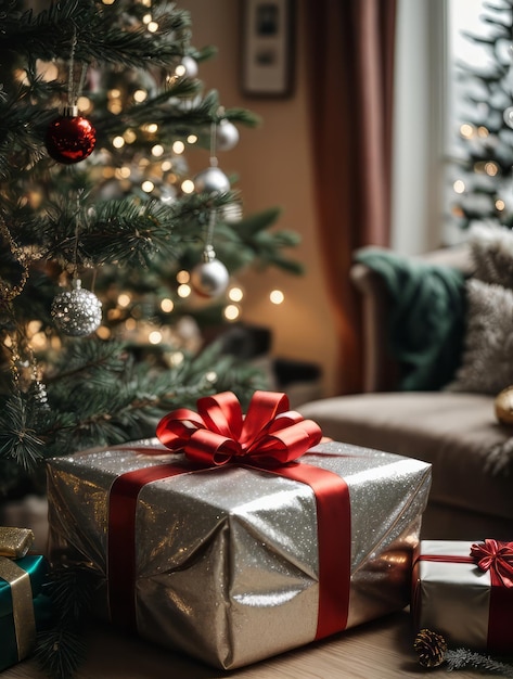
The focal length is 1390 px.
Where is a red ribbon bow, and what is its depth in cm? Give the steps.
Position in the image: (239, 431)
Edges: (156, 428), (321, 433)
Apparent span = sqrt((321 - 156)^2 + (433 - 428)^2) = 165 px
Real span ≈ 19.2 cm
Depth = focal length * real span / apparent span = 1390 * 19.2 / 165 = 161.7 cm
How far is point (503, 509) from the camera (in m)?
1.94
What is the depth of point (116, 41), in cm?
162.4
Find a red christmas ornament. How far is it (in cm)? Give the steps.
Position in the image: (71, 137)
Edges: (64, 164), (76, 106)
Apparent span = sqrt((76 - 64)^2 + (164 - 106)^2) = 59 px
Real span ≈ 6.8 cm
Depth = focal length * real span / apparent span = 1390 * 6.8 / 59 = 160.2 cm
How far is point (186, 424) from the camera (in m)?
1.62
